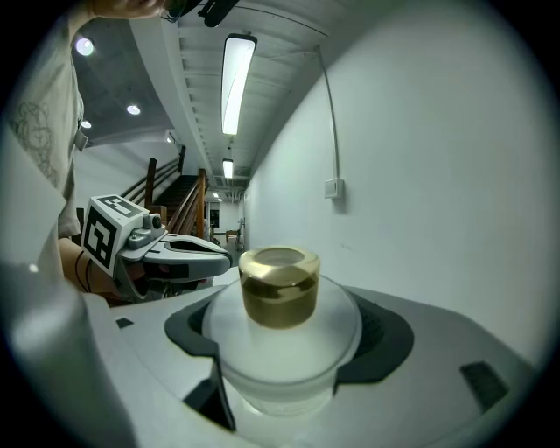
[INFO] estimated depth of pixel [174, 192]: 345.1 cm
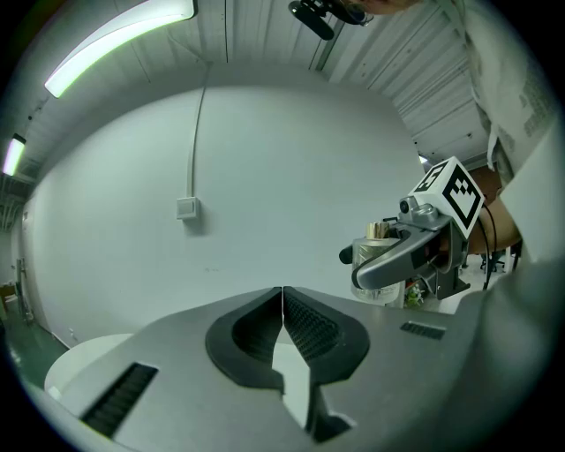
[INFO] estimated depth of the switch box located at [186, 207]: 47.1 cm
